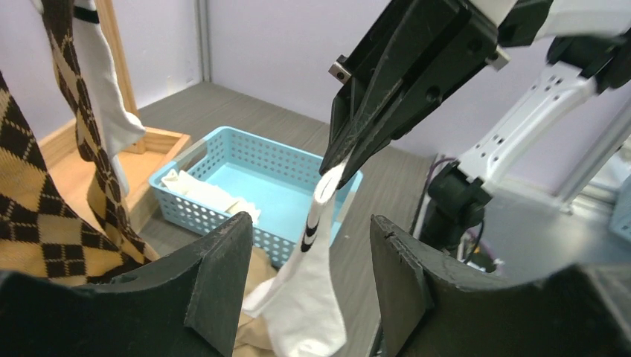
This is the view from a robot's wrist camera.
Q: The point at column 538, row 274 vs the point at column 541, row 291: is the first one farther from the camera? Return a boolean.
A: True
Q: Where along the depth axis is the point at column 149, row 43, counting from the camera? Reply in plain English.
A: Close to 78.5cm.
Q: How far away from the viewer does the point at column 365, row 118 sit? Reply in plain English.
A: 19.2cm or so.
Q: Find the distance between the point at column 90, row 201 and the camera. Reply in plain English.
A: That's 31.6cm.
